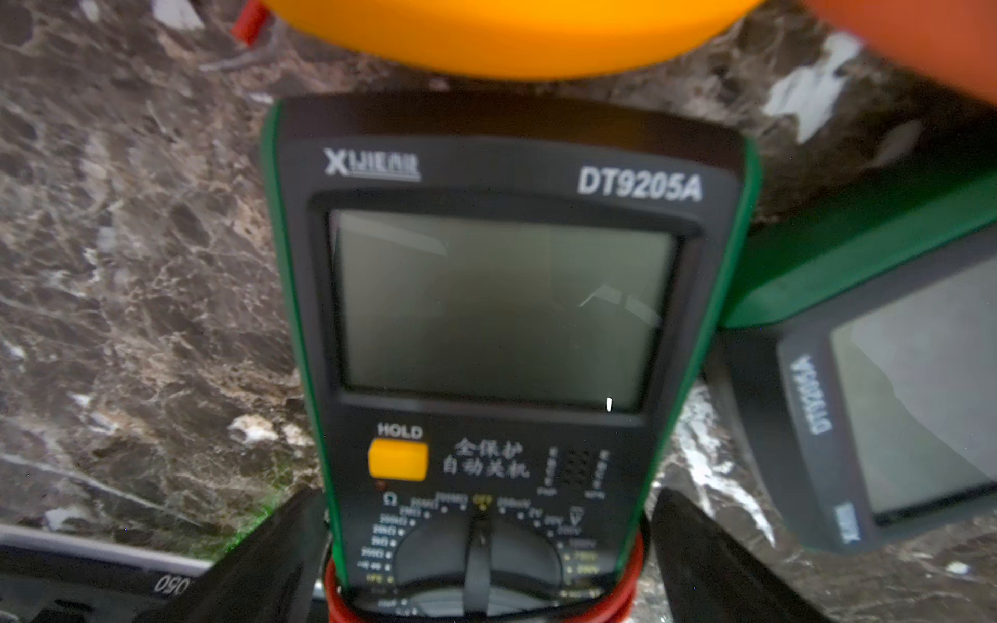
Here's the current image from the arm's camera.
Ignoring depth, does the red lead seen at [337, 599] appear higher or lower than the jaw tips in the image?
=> lower
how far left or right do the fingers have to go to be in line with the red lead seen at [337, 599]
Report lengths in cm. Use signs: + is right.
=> -4.1
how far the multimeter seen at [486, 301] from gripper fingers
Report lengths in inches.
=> 2.4
